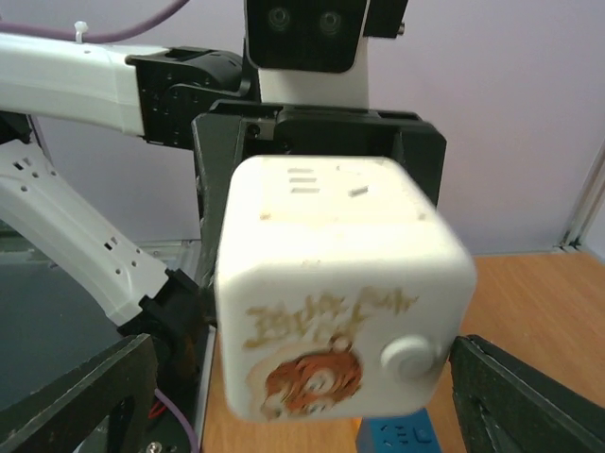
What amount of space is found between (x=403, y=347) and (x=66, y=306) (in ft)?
2.077

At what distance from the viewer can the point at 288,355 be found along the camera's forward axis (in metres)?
0.084

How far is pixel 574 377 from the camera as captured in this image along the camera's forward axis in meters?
0.481

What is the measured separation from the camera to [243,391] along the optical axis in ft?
0.294

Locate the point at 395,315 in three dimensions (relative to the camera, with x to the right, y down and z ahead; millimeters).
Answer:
(21, 20, 81)

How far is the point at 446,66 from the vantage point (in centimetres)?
58.7

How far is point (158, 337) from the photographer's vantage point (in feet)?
1.235

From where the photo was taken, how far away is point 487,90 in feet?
2.010

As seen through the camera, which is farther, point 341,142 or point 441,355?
point 341,142

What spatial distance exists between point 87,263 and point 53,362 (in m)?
0.238

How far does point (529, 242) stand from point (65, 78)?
2.846 feet

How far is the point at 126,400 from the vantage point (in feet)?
0.265

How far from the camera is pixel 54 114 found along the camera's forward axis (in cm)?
27.8

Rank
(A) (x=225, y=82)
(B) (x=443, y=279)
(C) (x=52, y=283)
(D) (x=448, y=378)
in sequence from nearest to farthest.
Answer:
(B) (x=443, y=279), (A) (x=225, y=82), (D) (x=448, y=378), (C) (x=52, y=283)

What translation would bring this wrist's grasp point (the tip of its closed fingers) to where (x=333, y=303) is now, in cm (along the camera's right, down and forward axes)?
(0.6, -1.7, -1.8)

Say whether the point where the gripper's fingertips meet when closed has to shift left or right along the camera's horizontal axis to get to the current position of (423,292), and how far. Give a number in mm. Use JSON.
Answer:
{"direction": "right", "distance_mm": 25}

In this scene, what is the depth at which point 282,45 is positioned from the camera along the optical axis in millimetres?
138

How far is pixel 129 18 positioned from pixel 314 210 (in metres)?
0.575

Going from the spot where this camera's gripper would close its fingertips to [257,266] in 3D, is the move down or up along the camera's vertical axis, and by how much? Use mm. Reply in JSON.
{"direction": "up", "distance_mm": 25}

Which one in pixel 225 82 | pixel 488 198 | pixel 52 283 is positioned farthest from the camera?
pixel 488 198

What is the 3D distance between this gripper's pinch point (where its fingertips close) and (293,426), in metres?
0.383

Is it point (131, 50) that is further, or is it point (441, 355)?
point (131, 50)

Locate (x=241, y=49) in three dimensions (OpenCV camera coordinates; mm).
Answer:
(-86, -257, 545)

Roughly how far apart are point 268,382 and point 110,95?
0.799 ft

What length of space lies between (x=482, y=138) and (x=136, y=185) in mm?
622

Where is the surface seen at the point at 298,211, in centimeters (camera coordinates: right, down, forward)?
(0.0, -0.3, 8.8)

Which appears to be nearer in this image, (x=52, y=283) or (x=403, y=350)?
(x=403, y=350)
